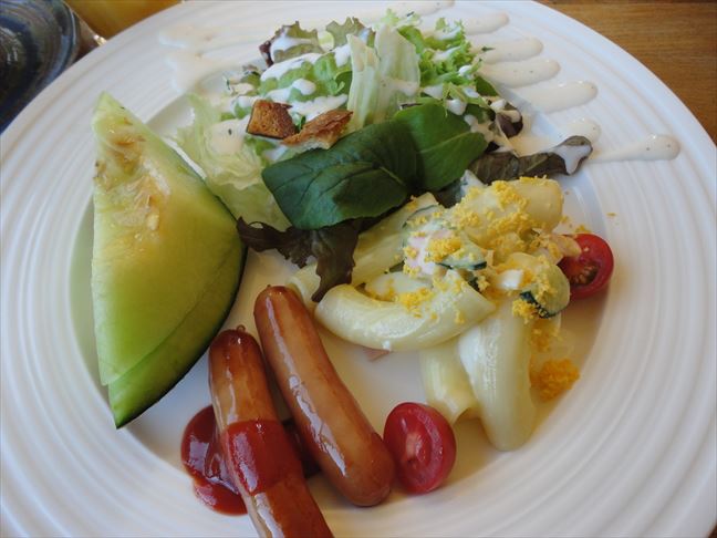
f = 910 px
Input: Does the point at (478, 401) sit beyond the 20 inches mark from the camera? (Y/N)
Output: N.
Input: The cherry tomato half located at (419, 446) is how far from the camera? Reply in plain English.
Output: 10.8 inches, roughly.
Input: How far back from the lens is the melon wedge? Reply in plain English.
Output: Approximately 12.0 inches.
Input: Please compute the straight-line distance between the sausage located at (321, 401) and the melon wedge located at (155, 262). Reply in plain English.
Output: I'd say 3.0 inches.
